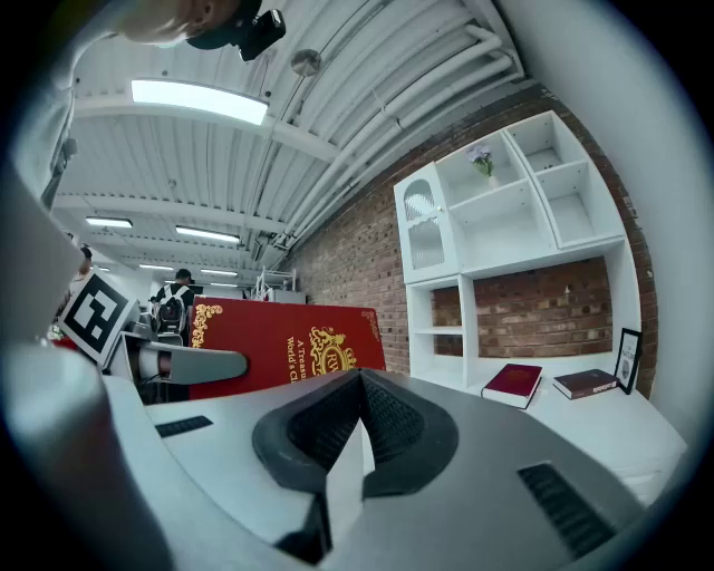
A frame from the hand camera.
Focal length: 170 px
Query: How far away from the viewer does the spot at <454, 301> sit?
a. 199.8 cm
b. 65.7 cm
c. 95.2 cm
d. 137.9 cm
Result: c
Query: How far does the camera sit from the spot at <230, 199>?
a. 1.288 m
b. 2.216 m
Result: b
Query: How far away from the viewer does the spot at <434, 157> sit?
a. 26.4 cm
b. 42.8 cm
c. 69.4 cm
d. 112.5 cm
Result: d
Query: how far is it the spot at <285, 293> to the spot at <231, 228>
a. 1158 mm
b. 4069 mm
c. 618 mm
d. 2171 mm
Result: d
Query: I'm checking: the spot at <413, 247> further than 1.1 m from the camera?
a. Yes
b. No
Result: b
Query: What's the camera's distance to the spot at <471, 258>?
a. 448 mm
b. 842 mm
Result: b
